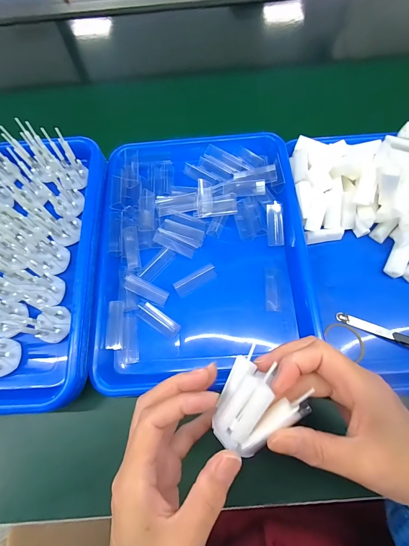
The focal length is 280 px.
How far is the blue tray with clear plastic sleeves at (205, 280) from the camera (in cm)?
34.9
